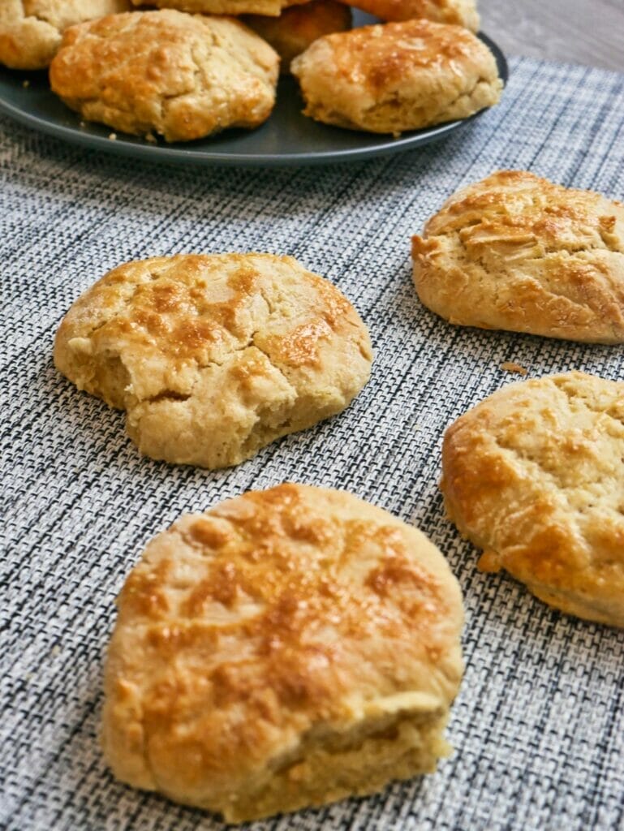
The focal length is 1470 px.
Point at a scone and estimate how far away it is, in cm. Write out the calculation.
Position in the image: (281, 656)
Endpoints: (102, 730), (458, 588)
Size in the image = √((458 − 102)² + (730 − 588)²) = 383 px
True size ≈ 8.0 cm
Depth = focal length × true size ÷ size in the image = 1470 × 8.0 ÷ 383 = 30.7 cm
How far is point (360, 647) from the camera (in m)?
0.30
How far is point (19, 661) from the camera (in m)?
0.33
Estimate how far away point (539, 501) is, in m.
0.35
